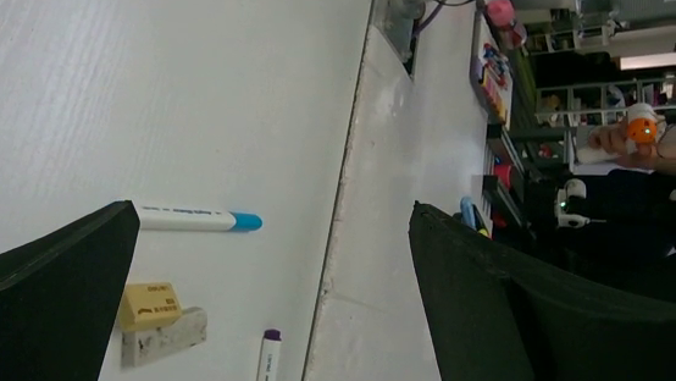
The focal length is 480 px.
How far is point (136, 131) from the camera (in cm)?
26.8
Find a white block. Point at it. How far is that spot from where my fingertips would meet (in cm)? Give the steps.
Where the fingertips would meet: pixel (268, 215), depth ≈ 14.9 cm
White block: pixel (145, 347), depth ≈ 26.0 cm
Ahead = object depth - fingertip depth = 26.0 - 14.9 = 11.1 cm
Right of the fingertips ≈ -7.2 cm
Down from the fingertips ≈ 8.6 cm
Total distance = √(ahead² + right² + down²) = √(11.1² + (-7.2)² + 8.6²) = 15.8 cm
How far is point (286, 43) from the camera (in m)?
0.39
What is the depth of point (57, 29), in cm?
23.1
